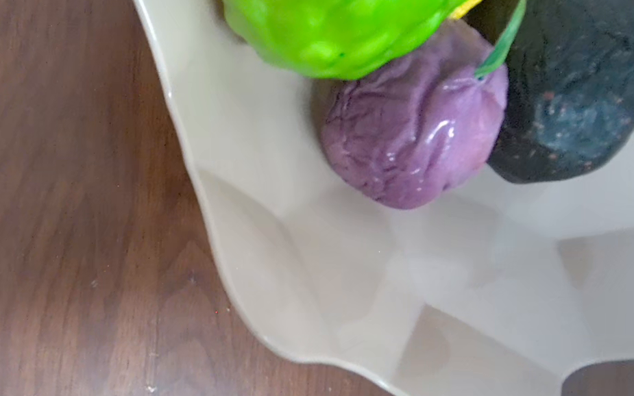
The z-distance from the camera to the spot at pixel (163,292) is 16 cm.
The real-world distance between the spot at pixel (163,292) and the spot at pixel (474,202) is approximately 14 cm.
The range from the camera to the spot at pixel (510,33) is 15 cm.
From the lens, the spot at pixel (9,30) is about 14 cm away.
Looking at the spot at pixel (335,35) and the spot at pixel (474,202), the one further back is the spot at pixel (474,202).
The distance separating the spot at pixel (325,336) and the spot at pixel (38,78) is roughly 12 cm.
